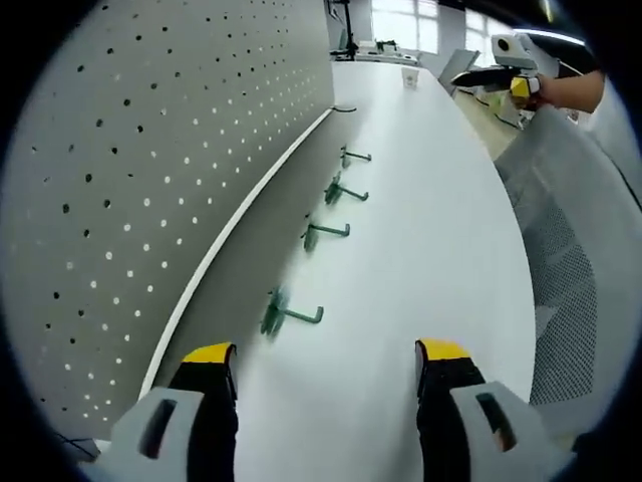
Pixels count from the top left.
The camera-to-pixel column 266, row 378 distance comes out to 138 mm.
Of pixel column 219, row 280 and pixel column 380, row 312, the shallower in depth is pixel column 380, row 312.
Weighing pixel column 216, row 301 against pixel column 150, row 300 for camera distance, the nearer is pixel column 150, row 300.
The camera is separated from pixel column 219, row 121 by 165 mm.
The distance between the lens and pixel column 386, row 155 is 293 mm.
